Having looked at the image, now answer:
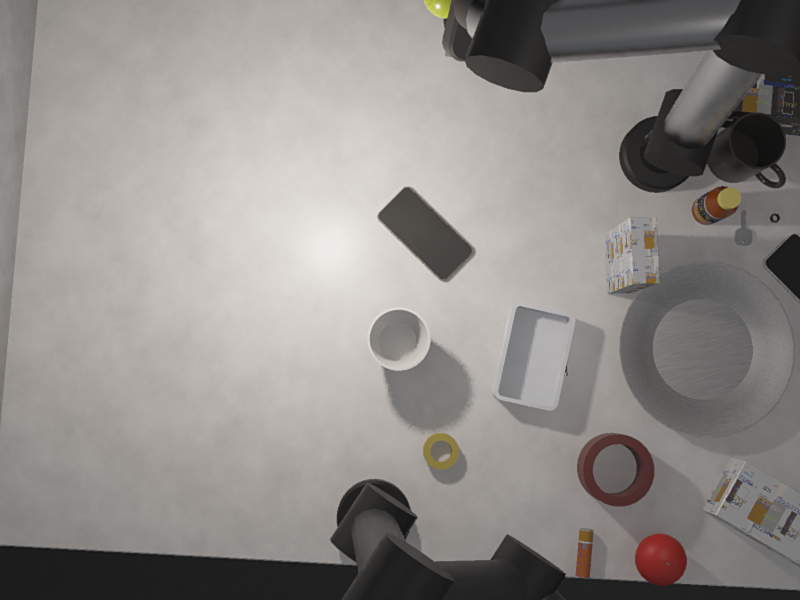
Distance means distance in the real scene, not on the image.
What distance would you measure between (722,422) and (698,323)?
15.2 cm

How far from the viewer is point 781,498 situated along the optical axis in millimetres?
1528

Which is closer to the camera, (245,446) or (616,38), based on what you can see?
(616,38)

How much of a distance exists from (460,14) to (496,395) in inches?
23.60

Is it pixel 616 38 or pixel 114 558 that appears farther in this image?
pixel 114 558

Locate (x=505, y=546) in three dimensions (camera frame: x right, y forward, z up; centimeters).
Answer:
(12.3, 123.9, -28.9)

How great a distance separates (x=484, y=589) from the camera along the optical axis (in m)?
1.138

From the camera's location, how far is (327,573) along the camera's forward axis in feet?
7.704

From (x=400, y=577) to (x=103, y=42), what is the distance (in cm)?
100.4

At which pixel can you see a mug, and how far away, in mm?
(750, 146), 1630 mm

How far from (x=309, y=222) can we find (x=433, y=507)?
46.8 cm

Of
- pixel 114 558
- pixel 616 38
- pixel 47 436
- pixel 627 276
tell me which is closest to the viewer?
pixel 616 38

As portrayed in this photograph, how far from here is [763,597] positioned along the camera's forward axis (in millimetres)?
2366

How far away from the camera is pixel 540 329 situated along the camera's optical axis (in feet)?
5.257

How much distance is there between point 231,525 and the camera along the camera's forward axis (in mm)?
1572

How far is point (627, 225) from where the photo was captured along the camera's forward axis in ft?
4.821

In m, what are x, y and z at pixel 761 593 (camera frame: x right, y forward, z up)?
(0.808, 2.366, -0.656)

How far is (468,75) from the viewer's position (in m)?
1.633
